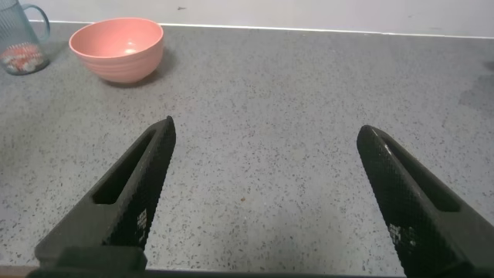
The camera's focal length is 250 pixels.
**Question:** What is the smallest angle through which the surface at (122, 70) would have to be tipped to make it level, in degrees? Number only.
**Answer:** 72

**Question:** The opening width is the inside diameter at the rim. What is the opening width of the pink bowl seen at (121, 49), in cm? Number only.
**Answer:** 13.7

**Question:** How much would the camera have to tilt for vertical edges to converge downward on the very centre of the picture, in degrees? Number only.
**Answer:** 43

